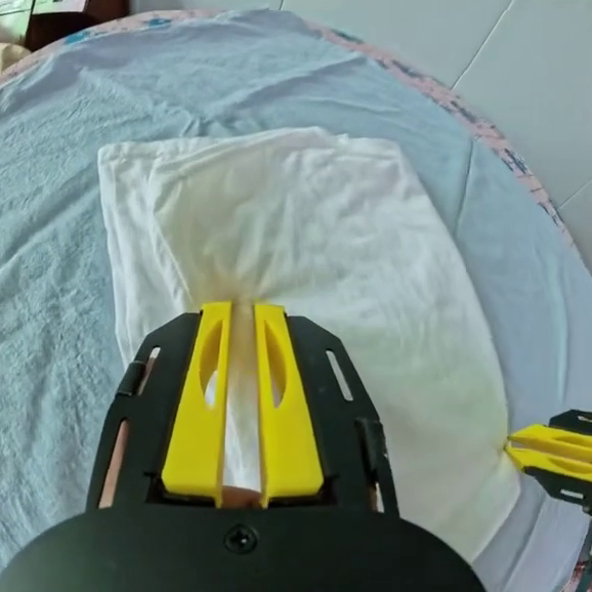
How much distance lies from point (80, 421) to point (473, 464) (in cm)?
36.9

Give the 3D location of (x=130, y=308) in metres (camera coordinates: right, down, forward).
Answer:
(-0.123, 0.008, 0.193)

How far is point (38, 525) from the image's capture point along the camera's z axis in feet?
0.36

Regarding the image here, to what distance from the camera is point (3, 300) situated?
0.536 feet

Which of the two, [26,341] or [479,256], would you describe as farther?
[479,256]

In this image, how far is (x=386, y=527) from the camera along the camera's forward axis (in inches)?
1.90

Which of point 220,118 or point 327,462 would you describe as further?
point 220,118

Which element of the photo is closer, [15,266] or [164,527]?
[164,527]

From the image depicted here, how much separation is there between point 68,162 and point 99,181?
6.1 centimetres

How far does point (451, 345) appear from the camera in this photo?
291 mm

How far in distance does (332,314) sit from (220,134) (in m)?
0.26

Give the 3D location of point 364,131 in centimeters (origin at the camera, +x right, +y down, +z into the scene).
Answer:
(12.4, -27.8, 45.2)

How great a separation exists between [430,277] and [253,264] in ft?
0.66

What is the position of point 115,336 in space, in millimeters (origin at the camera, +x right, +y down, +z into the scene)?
(-138, 30, 192)

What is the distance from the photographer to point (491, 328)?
1.109 feet

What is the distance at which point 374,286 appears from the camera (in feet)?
0.93

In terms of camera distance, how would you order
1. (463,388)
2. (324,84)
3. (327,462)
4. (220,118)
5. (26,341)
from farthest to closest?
(324,84) → (220,118) → (463,388) → (26,341) → (327,462)

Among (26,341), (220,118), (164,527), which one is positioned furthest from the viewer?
(220,118)

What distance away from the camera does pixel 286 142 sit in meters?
0.31

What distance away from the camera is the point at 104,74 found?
32.2 cm

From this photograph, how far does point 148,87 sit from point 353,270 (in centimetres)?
40.0

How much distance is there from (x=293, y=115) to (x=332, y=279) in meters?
0.29

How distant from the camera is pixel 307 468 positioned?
0.06 meters
